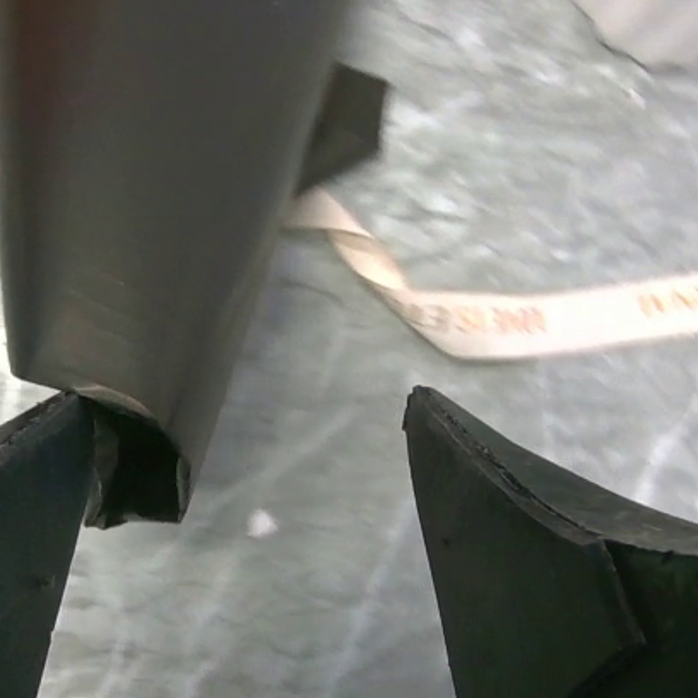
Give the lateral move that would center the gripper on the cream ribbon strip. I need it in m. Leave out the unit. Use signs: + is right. +0.085
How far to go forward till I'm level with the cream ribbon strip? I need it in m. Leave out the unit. 0.093
